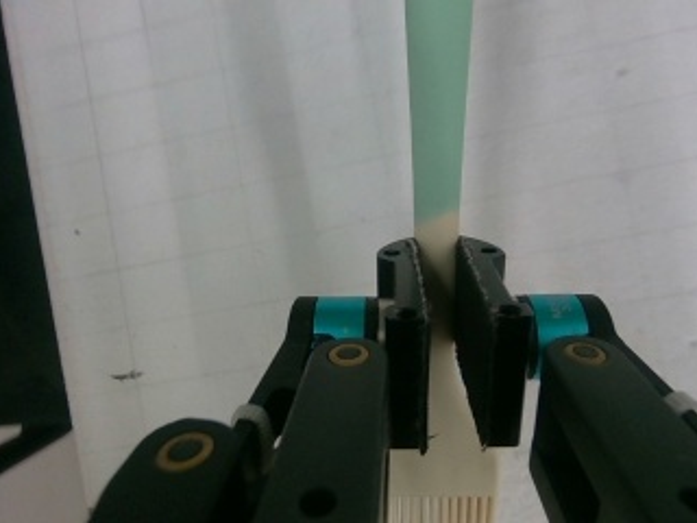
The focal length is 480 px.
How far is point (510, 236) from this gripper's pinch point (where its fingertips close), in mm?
47

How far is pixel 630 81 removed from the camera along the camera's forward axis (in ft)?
0.450

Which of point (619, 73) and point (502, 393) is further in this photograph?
point (619, 73)

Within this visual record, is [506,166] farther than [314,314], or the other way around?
[506,166]

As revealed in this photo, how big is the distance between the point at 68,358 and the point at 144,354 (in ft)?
0.091

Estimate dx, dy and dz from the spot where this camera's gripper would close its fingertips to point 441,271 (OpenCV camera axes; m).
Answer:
(0.001, -0.004, -0.016)

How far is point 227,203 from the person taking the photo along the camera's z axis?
16.0 centimetres

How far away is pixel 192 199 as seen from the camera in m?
0.162

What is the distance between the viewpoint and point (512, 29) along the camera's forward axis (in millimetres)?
144

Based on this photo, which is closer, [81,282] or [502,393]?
[502,393]

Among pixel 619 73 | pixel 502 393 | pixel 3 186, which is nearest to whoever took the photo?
pixel 502 393

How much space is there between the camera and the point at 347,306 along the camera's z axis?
0.291 ft

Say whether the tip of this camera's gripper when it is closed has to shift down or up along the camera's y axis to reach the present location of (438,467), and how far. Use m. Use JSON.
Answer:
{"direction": "down", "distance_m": 0.036}

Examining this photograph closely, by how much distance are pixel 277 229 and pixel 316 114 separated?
3.9 cm

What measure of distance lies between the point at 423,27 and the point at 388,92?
0.076 m

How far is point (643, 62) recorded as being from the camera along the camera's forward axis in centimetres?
13.7

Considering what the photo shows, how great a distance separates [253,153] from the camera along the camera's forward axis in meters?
0.158

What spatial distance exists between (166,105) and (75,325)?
0.266 feet

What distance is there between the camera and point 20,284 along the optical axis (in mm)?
199

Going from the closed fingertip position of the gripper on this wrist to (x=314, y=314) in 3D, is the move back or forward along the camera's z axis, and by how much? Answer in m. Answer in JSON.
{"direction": "back", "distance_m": 0.023}

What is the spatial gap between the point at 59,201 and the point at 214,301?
0.214 feet

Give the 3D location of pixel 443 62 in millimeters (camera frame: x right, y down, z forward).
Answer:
(16, -33, 77)

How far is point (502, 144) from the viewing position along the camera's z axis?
5.67 inches

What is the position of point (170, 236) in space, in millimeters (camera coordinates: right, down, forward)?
(-59, -8, 163)

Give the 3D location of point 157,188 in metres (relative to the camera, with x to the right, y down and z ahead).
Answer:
(-0.063, -0.024, 0.164)

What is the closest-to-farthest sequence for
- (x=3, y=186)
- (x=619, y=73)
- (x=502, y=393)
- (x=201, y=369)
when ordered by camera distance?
(x=502, y=393) → (x=619, y=73) → (x=201, y=369) → (x=3, y=186)

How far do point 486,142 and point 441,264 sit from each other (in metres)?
0.068
